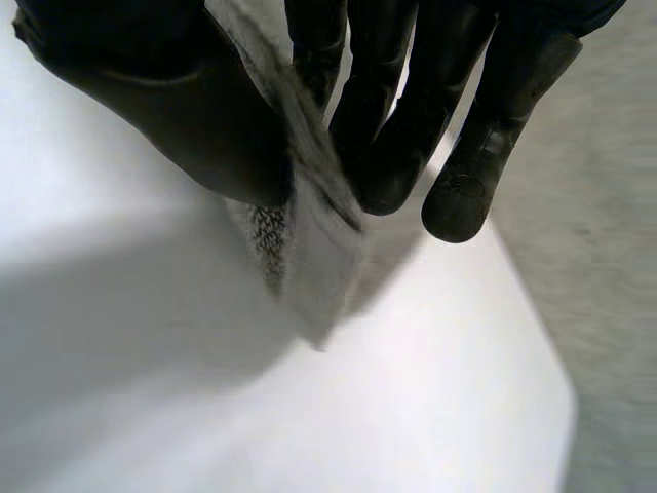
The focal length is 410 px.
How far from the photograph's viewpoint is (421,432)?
35.4cm

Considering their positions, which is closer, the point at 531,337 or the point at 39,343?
the point at 39,343

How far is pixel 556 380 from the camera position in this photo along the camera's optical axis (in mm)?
589

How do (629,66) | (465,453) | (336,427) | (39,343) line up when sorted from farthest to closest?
(629,66) > (465,453) > (336,427) > (39,343)

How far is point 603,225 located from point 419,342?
1.175 ft

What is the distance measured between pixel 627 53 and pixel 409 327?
44.9 cm

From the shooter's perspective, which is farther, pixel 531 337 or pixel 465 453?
pixel 531 337

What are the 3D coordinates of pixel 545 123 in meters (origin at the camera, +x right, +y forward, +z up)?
(0.314, 0.571, 0.170)

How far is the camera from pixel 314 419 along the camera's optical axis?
0.957ft

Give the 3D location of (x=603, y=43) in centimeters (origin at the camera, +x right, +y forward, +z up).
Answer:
(35.7, 51.3, 25.6)

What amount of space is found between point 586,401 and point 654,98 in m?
0.441

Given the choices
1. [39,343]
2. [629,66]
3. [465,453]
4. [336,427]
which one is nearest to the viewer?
[39,343]

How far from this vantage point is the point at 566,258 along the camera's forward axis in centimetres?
59.3

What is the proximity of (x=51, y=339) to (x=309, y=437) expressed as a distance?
0.576 ft

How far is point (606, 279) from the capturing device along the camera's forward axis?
56.8 cm

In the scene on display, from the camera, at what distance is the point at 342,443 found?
299 mm

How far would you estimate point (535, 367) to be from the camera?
553mm

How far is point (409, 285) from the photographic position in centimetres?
41.7

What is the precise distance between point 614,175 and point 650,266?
0.431ft

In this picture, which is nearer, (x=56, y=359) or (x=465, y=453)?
(x=56, y=359)

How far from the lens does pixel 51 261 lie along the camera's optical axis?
0.674ft

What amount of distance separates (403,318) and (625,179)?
38.5 cm

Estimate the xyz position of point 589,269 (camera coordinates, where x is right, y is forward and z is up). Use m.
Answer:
(0.382, 0.578, -0.038)
